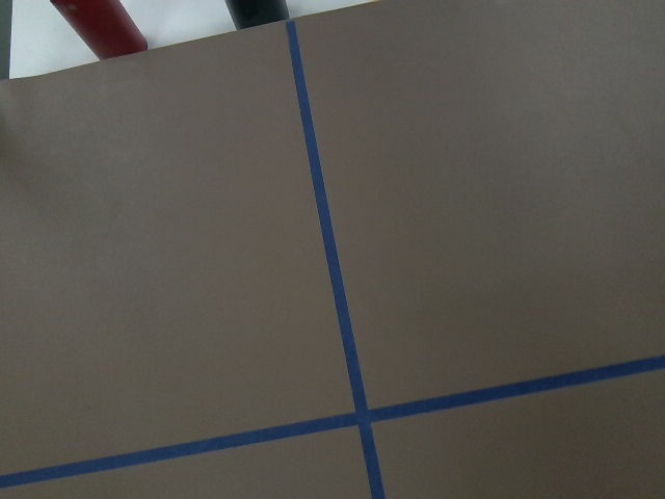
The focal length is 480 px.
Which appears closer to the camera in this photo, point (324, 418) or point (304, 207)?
point (324, 418)

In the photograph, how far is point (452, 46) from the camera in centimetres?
46.2

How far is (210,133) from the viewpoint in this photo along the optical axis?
45.9 centimetres

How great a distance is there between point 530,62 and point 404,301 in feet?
0.84

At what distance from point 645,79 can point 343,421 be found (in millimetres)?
402

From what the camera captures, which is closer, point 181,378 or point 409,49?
point 181,378

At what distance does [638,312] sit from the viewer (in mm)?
380

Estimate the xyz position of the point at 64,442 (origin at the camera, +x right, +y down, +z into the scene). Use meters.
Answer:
(-0.218, 0.154, 0.391)

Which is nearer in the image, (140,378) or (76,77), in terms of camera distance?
(140,378)

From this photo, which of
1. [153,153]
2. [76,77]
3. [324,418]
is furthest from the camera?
[76,77]

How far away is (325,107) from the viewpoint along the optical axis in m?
0.46

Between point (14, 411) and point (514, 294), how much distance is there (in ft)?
1.40

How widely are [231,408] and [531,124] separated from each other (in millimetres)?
356

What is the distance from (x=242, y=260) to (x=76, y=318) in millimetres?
153

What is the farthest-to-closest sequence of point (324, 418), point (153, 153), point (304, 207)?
point (153, 153) → point (304, 207) → point (324, 418)

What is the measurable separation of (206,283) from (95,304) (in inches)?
3.93

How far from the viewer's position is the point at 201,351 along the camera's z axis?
40.2 centimetres

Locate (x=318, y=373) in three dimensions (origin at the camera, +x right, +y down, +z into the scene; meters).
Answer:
(-0.012, 0.098, 0.389)

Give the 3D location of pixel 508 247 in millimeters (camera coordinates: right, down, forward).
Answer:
(146, -4, 403)

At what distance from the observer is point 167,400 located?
393mm

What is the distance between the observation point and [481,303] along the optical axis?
15.47 inches

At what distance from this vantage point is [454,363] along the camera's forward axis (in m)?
0.38

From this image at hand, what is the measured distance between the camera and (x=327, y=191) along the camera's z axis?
0.43 meters
